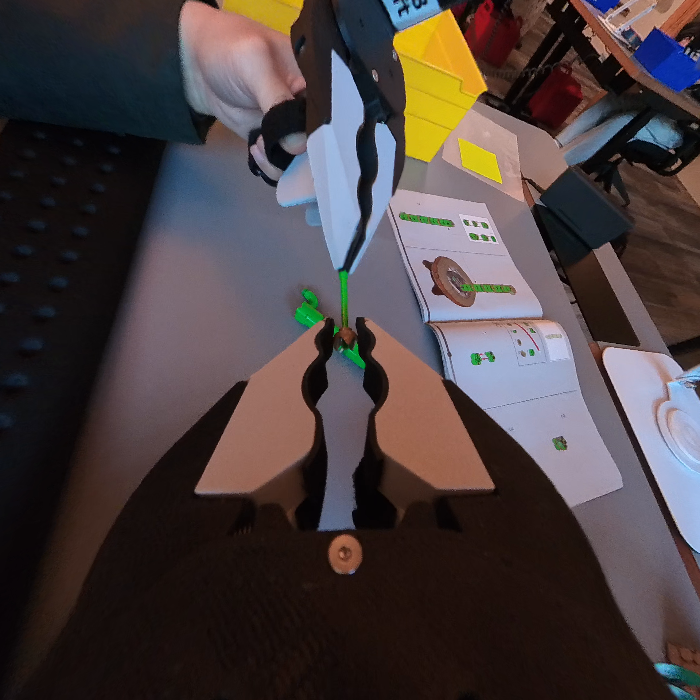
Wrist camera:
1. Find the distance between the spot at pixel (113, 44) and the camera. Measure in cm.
about 19.1 cm
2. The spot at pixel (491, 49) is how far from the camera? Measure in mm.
about 2826 mm
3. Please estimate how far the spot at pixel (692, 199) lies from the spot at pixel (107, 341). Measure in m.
about 5.531 m
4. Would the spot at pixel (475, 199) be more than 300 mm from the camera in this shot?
yes
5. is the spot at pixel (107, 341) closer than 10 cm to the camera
no
